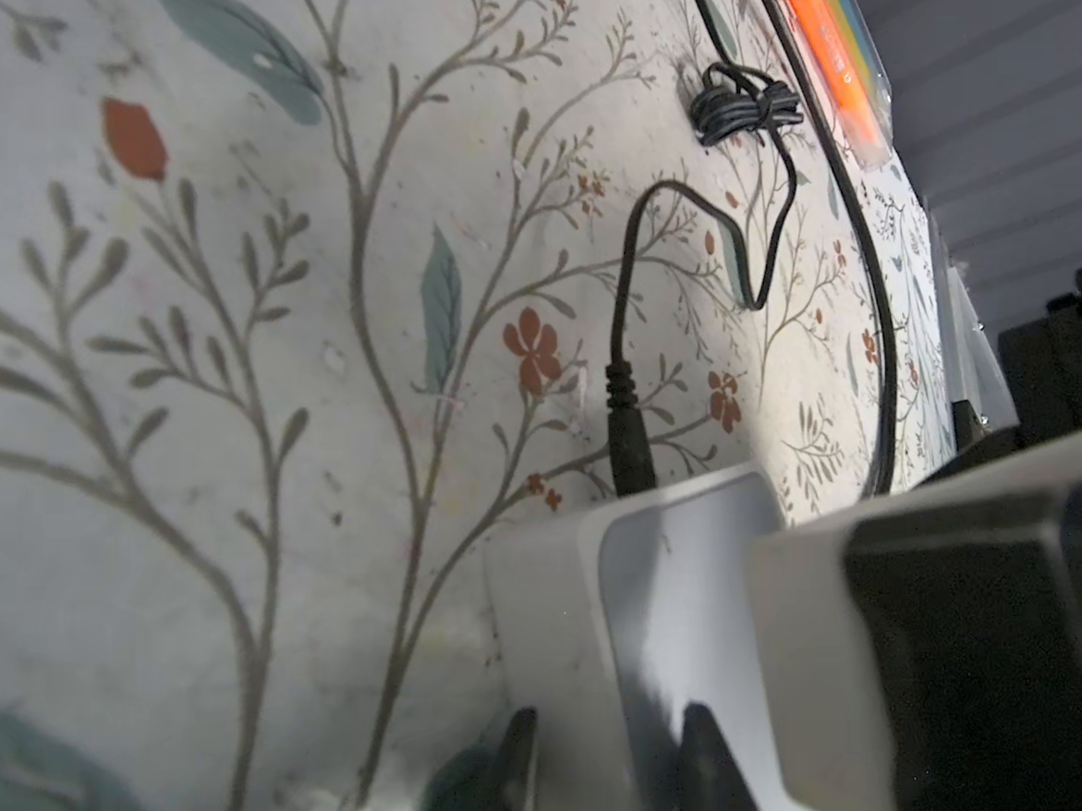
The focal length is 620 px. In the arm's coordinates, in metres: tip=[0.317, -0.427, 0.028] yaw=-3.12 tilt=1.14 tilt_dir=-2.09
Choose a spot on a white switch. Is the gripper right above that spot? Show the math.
White switch: pixel (667, 574)
Where the gripper would land: (604, 749)
Offset right in the image ≈ 0.006 m
Offset up in the image ≈ 0.024 m
Image right, in the arm's axes = (cos(yaw), sin(yaw)) = (cos(-3.12), sin(-3.12)) = (-1.000, -0.022)
Image up, in the arm's axes = (-sin(yaw), cos(yaw)) = (0.022, -1.000)
Move = offset right * image right + offset up * image up = 0.006 * (-1.000, -0.022) + 0.024 * (0.022, -1.000) = (-0.005, -0.024) m
Goal = tip + move = (0.317, -0.427) + (-0.005, -0.024) = (0.312, -0.451) m
Distance to move = sqrt((-0.005)^2 + (-0.024)^2) = 0.025 m
Lined up (within 0.02 m)? 0.025 >= 0.02, so no
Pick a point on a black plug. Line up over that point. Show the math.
Black plug: pixel (628, 450)
Where the gripper would land: (604, 749)
Offset right in the image ≈ 0.017 m
Offset up in the image ≈ 0.051 m
Image right, in the arm's axes = (cos(yaw), sin(yaw)) = (cos(-3.12), sin(-3.12)) = (-1.000, -0.022)
Image up, in the arm's axes = (-sin(yaw), cos(yaw)) = (0.022, -1.000)
Move = offset right * image right + offset up * image up = 0.017 * (-1.000, -0.022) + 0.051 * (0.022, -1.000) = (-0.016, -0.051) m
Goal = tip + move = (0.317, -0.427) + (-0.016, -0.051) = (0.301, -0.478) m
Distance to move = sqrt((-0.016)^2 + (-0.051)^2) = 0.053 m
Lined up to begin with (within 0.02 m)? 0.053 >= 0.02, so no
